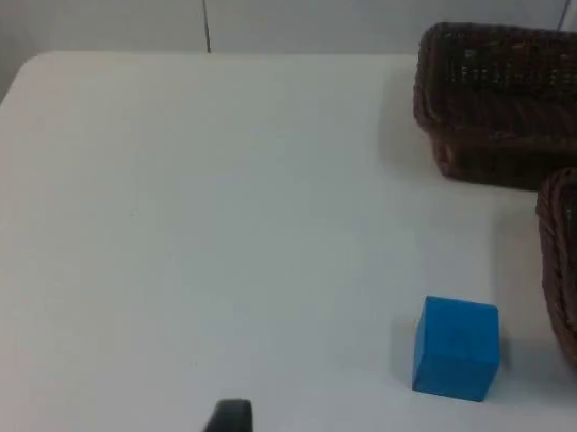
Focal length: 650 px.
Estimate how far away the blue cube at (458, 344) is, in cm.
44.9
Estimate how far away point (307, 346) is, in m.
0.48
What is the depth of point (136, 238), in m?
0.56
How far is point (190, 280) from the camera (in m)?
0.53
